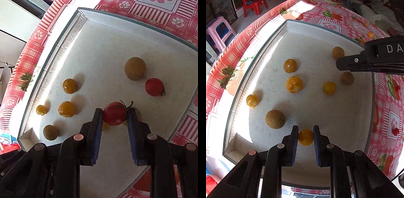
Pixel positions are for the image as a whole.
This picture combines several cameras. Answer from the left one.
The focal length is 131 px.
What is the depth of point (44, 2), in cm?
102.0
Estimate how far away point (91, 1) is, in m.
0.230
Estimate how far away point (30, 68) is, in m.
0.222
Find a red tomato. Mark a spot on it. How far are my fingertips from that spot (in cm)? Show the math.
Where the fingertips would meet: at (115, 115), depth ≈ 12.9 cm
Red tomato: at (114, 113), depth ≈ 11.8 cm
Ahead = object depth − fingertip depth = 11.8 − 12.9 = -1.1 cm
Right of the fingertips ≈ -0.1 cm
Down from the fingertips ≈ -0.6 cm
Total distance = √(ahead² + right² + down²) = √((-1.1)² + (-0.1)² + (-0.6)²) = 1.3 cm
